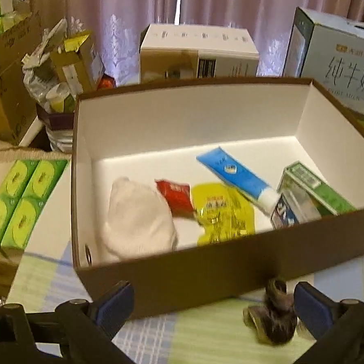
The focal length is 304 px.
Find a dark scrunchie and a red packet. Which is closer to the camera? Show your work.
Dark scrunchie: pixel (274, 317), depth: about 26.3 cm
Red packet: pixel (176, 193), depth: about 34.1 cm
Compare the depths: 26.3 < 34.1
Answer: dark scrunchie
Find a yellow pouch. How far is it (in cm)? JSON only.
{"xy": [221, 214], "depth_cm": 33.9}
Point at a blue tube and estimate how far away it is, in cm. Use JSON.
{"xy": [235, 175], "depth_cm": 38.9}
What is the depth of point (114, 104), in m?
0.33
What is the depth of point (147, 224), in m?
0.29
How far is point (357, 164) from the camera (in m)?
0.35
